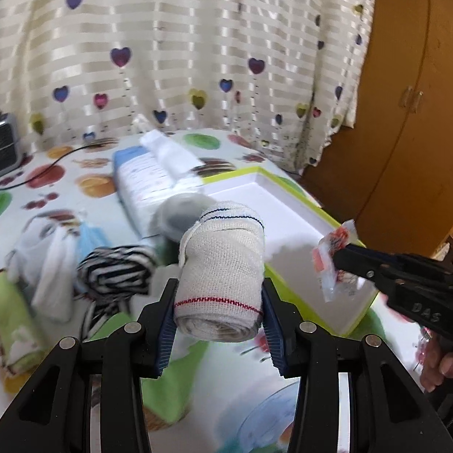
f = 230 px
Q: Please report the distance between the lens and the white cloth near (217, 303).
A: approx. 8.5 cm
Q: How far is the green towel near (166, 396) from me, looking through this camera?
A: approx. 13.2 cm
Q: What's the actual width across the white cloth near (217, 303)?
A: approx. 3.8 cm
